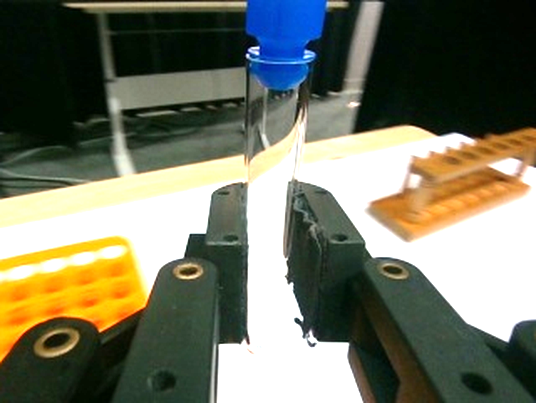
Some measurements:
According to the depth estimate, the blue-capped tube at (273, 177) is 8 centimeters from the camera.
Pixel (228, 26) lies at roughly 201 centimeters from the camera.
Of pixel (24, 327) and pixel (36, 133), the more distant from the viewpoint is pixel (36, 133).
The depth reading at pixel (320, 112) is 250 centimeters.
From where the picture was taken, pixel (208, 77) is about 181 centimeters away.
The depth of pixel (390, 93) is 152 centimeters.
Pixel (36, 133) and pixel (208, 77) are 87 centimeters apart.
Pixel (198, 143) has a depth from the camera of 198 centimeters.
